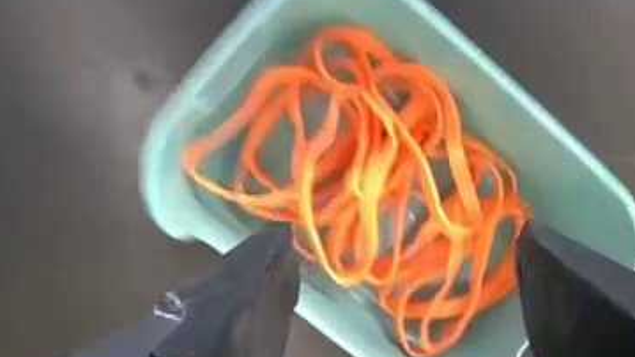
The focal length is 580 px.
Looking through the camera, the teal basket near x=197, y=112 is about 193 mm away.
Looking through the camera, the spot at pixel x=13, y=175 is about 234 mm away.
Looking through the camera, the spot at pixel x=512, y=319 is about 228 mm away.
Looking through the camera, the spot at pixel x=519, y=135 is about 198 mm away.
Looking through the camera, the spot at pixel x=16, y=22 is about 228 mm away.
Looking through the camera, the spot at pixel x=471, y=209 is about 223 mm away.
